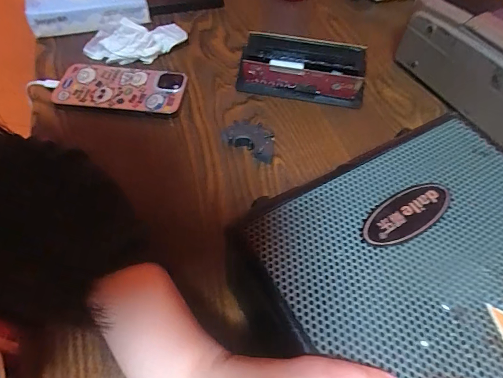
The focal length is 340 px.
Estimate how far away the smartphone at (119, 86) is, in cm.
40.2
